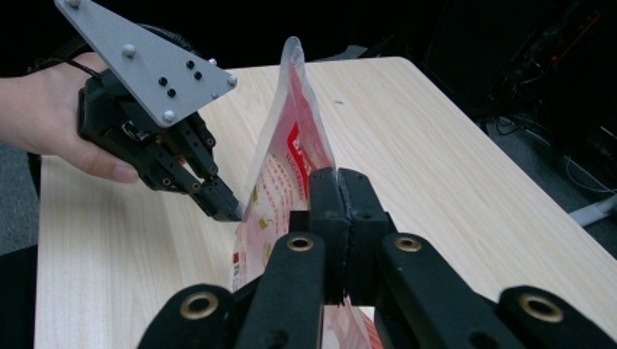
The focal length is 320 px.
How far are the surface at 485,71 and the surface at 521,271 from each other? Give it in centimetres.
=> 125.0 centimetres
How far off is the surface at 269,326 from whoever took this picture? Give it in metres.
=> 0.049 metres
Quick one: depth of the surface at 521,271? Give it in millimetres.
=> 359 millimetres
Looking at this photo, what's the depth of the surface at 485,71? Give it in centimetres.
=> 135.3 centimetres
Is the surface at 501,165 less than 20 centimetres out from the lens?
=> nope
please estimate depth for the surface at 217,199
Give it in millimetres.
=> 256 millimetres
